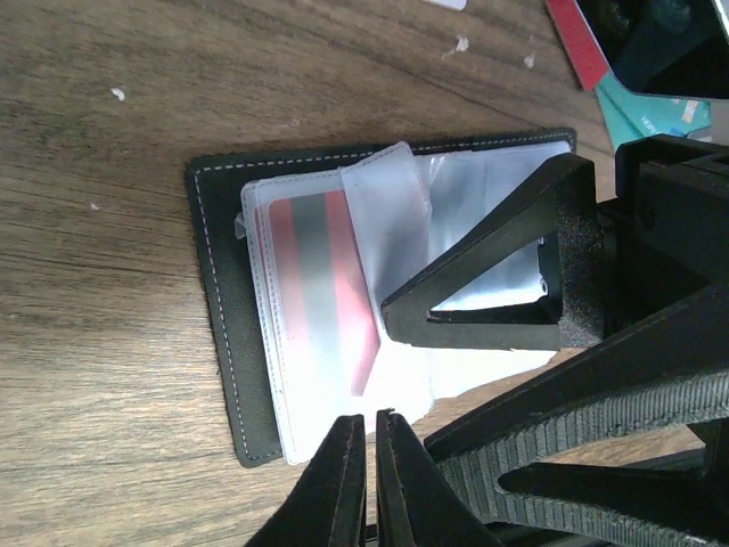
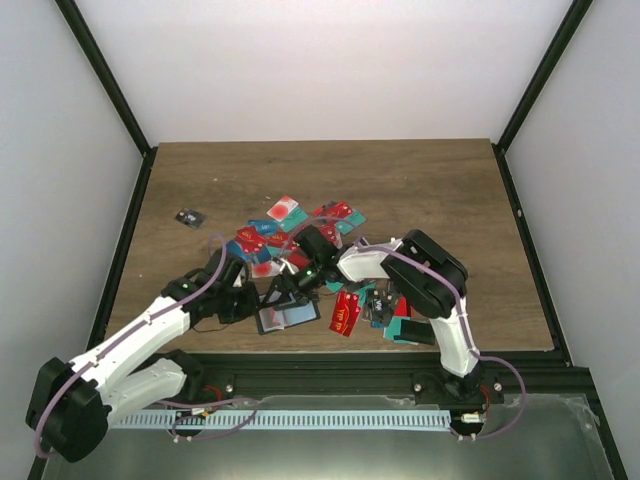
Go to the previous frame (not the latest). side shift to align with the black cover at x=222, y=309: 46 millimetres left
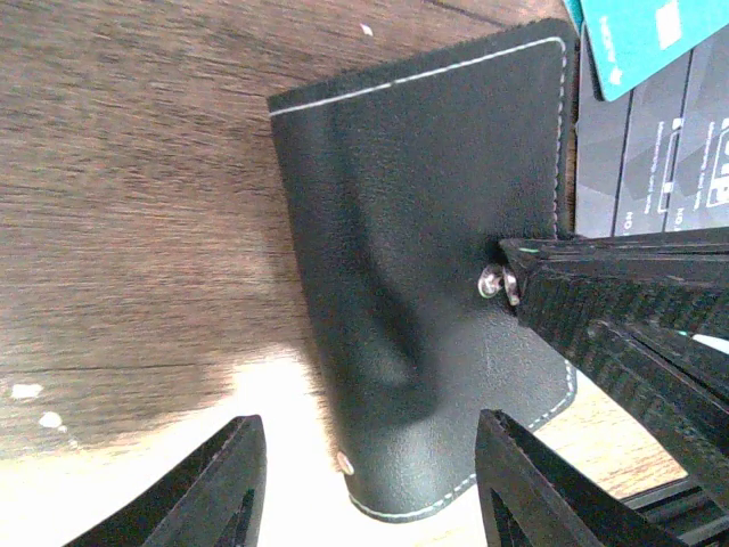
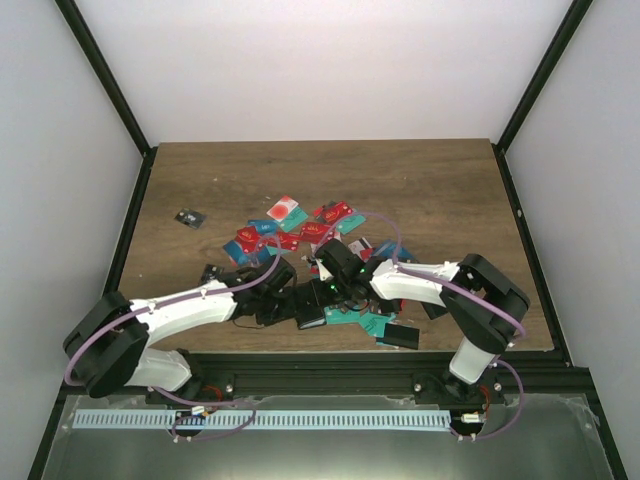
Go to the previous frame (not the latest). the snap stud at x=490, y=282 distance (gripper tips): 45 millimetres
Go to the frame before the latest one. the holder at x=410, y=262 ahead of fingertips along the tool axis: 15 millimetres
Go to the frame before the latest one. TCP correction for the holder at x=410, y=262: 8 millimetres right / 35 millimetres up
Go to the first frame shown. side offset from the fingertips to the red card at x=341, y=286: 10 millimetres left
